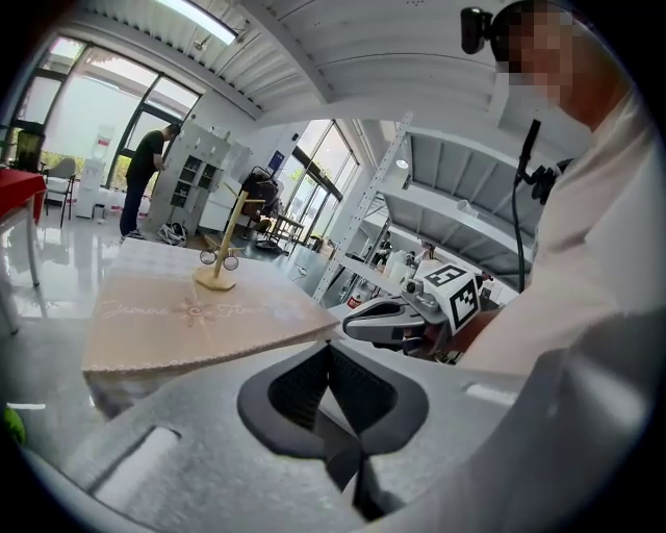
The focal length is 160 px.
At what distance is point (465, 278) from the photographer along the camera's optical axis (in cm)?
17.6

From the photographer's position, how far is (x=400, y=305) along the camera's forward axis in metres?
0.22

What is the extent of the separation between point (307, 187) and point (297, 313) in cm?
509.9

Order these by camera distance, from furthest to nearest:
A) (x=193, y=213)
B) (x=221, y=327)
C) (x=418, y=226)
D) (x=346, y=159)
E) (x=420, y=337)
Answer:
(x=346, y=159) > (x=193, y=213) > (x=418, y=226) > (x=221, y=327) > (x=420, y=337)

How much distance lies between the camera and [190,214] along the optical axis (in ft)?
6.95

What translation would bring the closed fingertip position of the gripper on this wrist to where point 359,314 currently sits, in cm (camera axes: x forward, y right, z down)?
(10.6, 3.2, 1.8)

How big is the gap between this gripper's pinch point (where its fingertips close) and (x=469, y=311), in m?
0.20

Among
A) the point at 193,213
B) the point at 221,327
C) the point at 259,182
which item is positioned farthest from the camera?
the point at 259,182

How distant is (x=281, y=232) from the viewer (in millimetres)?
4189

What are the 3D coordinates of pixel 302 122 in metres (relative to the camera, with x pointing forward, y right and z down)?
(3.210, -0.751, -3.685)

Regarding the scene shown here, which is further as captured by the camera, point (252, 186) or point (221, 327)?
point (252, 186)

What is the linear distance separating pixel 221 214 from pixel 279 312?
298.1cm

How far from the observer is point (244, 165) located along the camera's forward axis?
2531mm

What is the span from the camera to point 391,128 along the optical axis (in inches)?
158.69

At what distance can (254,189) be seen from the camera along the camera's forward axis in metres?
2.91

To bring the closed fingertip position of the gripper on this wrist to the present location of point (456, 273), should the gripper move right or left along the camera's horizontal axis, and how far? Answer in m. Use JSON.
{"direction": "right", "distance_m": 0.176}

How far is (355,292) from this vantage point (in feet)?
3.53

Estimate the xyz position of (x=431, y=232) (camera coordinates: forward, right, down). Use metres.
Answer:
(1.014, 0.720, -0.232)

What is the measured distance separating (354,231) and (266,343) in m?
0.63

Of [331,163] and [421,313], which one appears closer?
[421,313]

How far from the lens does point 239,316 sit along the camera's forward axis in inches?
16.37

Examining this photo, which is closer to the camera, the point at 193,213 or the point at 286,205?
the point at 193,213

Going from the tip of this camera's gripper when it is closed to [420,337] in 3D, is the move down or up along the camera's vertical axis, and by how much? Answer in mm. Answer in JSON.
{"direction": "down", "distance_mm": 45}

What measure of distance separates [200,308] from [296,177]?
16.019 ft

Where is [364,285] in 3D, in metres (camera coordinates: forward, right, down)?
(1.070, 0.230, 0.145)

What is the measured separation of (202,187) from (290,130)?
8.336 ft

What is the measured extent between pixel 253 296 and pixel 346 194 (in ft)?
21.54
